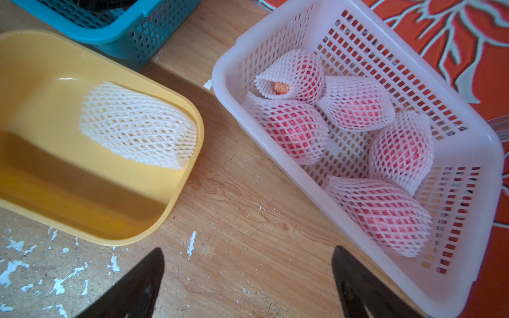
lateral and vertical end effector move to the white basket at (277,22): right 35 mm, up 129 mm
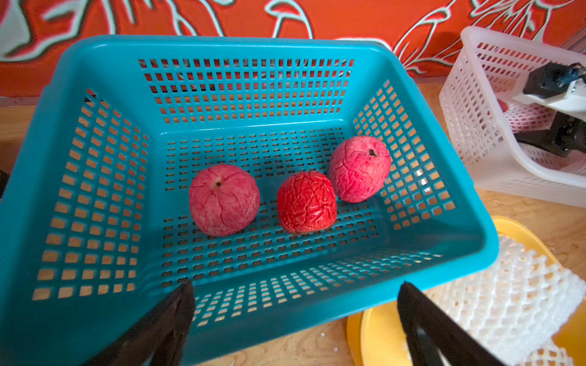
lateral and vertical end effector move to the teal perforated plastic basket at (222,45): left 80 mm, up 106 mm
